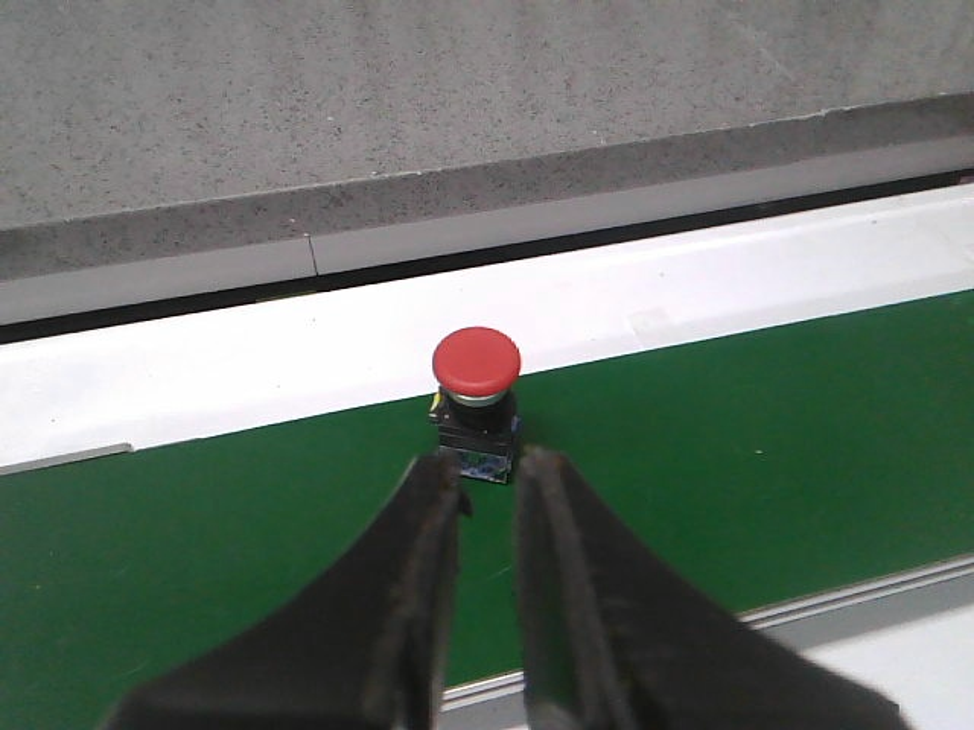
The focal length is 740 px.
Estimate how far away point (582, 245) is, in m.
0.59
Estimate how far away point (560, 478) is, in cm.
10.4
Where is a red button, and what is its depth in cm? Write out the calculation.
Position in the image: (475, 361)
Endpoints: (434, 361), (519, 361)
Span in the image = 519 - 434 = 85 px
Actual span ≈ 3.6 cm
Depth = focal length * actual span / span in the image = 740 * 3.6 / 85 = 31.3 cm
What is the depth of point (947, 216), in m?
0.60
